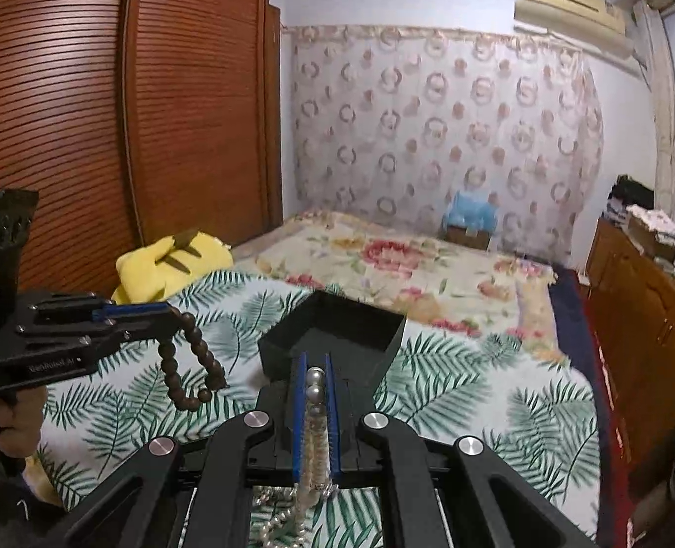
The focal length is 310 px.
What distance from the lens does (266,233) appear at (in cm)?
138.9

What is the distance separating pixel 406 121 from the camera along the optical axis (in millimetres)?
1888

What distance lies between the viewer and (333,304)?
40.1 cm

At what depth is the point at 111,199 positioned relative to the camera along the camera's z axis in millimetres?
751

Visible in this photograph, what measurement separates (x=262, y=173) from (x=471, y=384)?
53.17 inches

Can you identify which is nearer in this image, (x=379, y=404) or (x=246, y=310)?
(x=379, y=404)

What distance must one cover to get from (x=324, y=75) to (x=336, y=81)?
10.8 centimetres

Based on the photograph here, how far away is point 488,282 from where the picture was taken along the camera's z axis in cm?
113.4

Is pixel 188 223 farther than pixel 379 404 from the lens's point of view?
Yes

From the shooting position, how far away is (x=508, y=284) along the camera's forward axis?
111.8 cm

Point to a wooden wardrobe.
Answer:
(70, 124)

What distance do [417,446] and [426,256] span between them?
130.1 centimetres

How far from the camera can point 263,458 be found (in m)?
0.065

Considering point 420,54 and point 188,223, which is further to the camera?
point 420,54

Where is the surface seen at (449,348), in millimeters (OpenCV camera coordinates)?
(153, 99, 384)

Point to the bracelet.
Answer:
[191,362]

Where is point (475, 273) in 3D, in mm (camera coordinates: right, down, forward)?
(584, -8, 1197)

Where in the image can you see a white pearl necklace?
(312,422)

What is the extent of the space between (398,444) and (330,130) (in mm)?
2345

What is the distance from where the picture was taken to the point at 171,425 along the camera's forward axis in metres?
0.262
